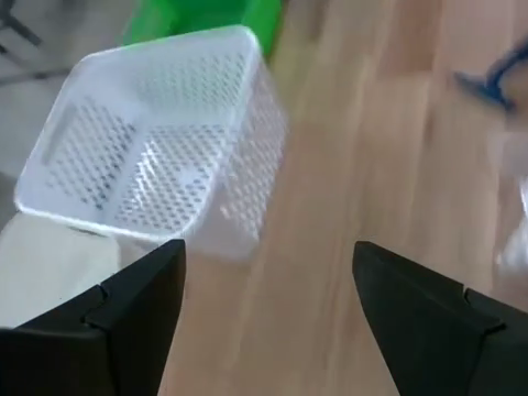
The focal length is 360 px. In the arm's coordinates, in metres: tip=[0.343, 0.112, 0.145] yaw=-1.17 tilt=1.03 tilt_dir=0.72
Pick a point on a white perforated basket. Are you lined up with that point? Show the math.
White perforated basket: pixel (155, 165)
Going straight down, the gripper lands at: (360, 346)
Offset right in the image ≈ -0.151 m
Offset up in the image ≈ 0.172 m
Image right, in the arm's axes = (cos(yaw), sin(yaw)) = (cos(-1.17), sin(-1.17)) = (0.390, -0.921)
Image up, in the arm's axes = (-sin(yaw), cos(yaw)) = (0.921, 0.390)
Move = offset right × image right + offset up × image up = -0.151 × (0.390, -0.921) + 0.172 × (0.921, 0.390) = (0.100, 0.206) m
Goal = tip + move = (0.343, 0.112) + (0.100, 0.206) = (0.443, 0.318) m
Distance to move = √(0.100² + 0.206²) = 0.229 m
Lined up (within 0.02 m)? 0.229 ≥ 0.02, so no
